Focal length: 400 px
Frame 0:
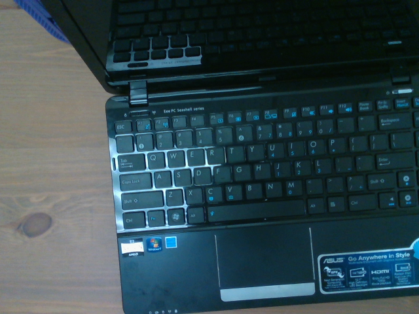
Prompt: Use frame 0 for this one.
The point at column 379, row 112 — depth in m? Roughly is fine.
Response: Around 0.33 meters.

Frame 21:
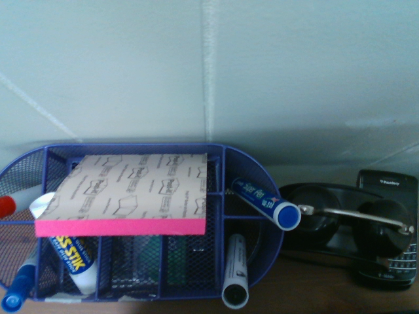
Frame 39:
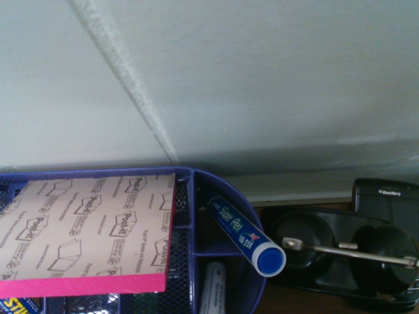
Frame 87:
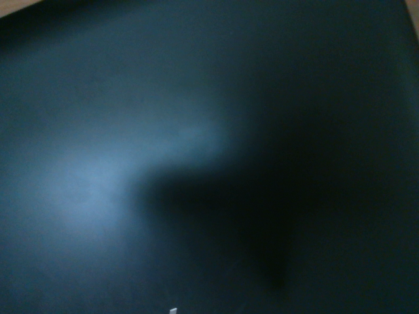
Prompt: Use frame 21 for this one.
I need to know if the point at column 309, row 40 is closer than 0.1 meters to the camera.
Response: No

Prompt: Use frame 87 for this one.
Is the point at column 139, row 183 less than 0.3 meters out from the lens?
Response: Yes

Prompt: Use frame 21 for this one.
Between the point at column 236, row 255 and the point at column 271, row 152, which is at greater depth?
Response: The point at column 271, row 152 is further.

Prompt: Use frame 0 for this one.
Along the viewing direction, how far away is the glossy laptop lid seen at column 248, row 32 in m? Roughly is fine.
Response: Its depth is about 0.33 meters.

